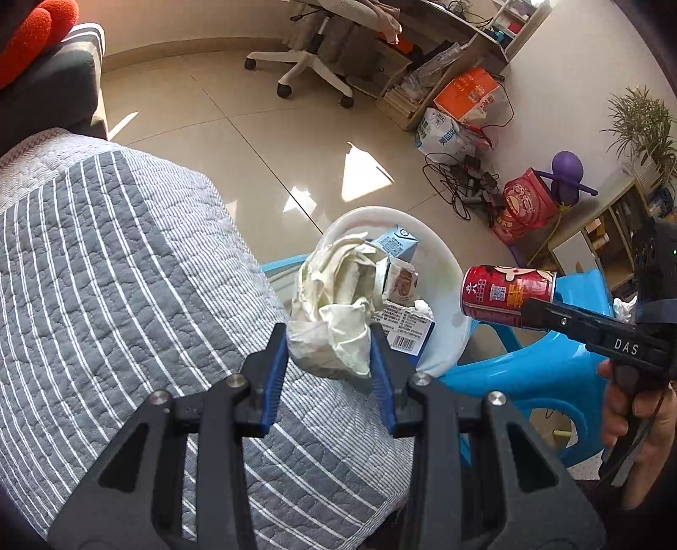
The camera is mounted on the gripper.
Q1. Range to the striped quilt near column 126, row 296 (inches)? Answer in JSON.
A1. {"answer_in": 6.7}

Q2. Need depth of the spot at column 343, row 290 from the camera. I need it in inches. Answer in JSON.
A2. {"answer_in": 4.9}

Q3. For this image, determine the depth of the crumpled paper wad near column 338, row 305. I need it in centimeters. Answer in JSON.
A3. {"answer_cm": 11.7}

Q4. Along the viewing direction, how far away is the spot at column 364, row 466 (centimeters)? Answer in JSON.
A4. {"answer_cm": 17.7}

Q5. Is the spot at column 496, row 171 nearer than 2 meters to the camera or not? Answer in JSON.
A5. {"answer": true}

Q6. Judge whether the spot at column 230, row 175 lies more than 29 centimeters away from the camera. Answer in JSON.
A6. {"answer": true}

